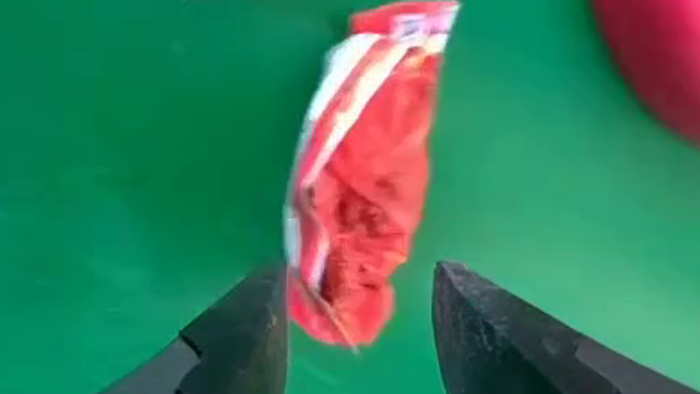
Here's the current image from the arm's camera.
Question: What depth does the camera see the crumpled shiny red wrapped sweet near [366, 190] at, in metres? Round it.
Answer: The depth is 0.13 m.

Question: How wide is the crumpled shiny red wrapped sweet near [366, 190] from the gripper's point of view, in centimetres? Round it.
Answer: I'd say 3 cm.

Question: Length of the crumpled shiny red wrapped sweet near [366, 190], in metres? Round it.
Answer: Best guess, 0.08 m.

